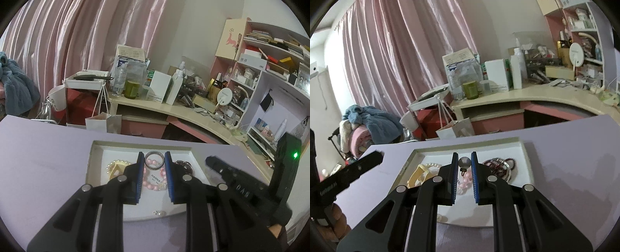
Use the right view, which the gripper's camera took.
Estimate the camera's range to the point at x=374, y=161.
=> 0.115 metres
am i right that the point at x=502, y=162 is further from camera than the small silver ball charm seen at x=464, y=162
Reply YES or NO.
=> YES
Tell me which of the point at x=513, y=193 and the point at x=546, y=49 is more distant from the lens.
=> the point at x=546, y=49
